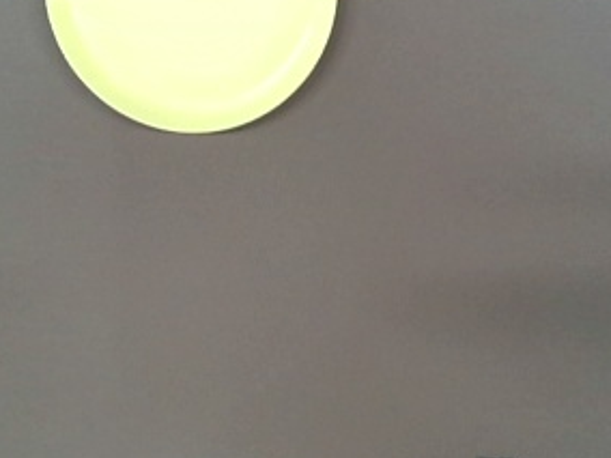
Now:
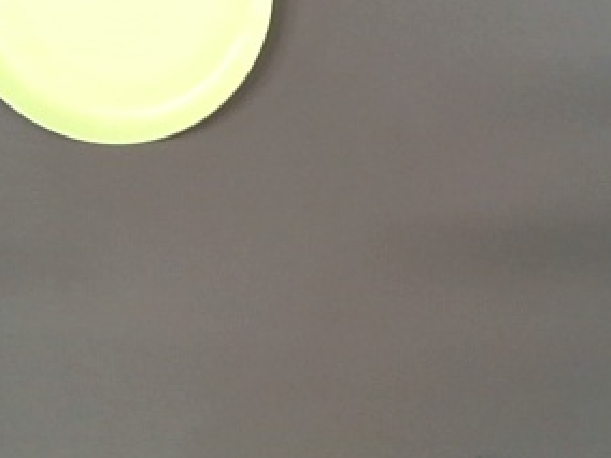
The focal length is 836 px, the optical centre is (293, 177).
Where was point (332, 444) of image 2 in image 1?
[359, 427]
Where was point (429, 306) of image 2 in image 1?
[457, 299]
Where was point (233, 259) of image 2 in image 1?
[280, 245]
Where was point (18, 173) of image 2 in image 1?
[91, 154]
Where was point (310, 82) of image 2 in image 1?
[362, 87]
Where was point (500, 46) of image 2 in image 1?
[533, 63]
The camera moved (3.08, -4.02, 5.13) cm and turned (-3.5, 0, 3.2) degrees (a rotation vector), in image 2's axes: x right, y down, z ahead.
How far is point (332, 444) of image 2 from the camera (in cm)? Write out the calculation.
In image 1: (359, 427)
Lens distortion: small
With the camera's turn undone = (359, 427) rotated by (3.5, 0, -3.2) degrees = (370, 368)
Parallax in y = 368 - 444 = -76 px
Pixels from centre = 368 - 177 = 191 px
Depth = (focal length * move down - pixels from centre * move ahead) / parallax = (836 * (-4.02) - 191 * 5.13) / (-76) = (-3360.72 - 979.83) / (-76) = -4340.55 / (-76) = 57.1 cm
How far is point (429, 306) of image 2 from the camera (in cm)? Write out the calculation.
In image 1: (457, 299)
Lens distortion: small
With the camera's turn undone = (457, 299) rotated by (3.5, 0, -3.2) degrees = (461, 238)
Parallax in y = 238 - 306 = -68 px
Pixels from centre = 238 - 177 = 61 px
Depth = (focal length * move down - pixels from centre * move ahead) / parallax = (836 * (-4.02) - 61 * 5.13) / (-68) = (-3360.72 - 312.93) / (-68) = -3673.65 / (-68) = 54.0 cm
